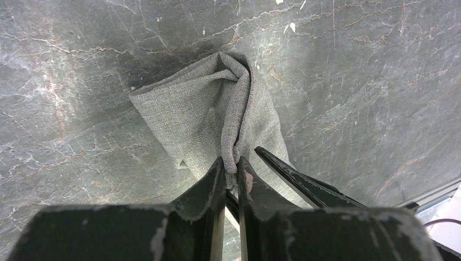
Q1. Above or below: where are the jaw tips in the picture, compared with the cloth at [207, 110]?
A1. below

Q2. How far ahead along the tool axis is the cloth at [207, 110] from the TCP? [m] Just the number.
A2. 0.030

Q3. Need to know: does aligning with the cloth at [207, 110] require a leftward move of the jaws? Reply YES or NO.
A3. YES

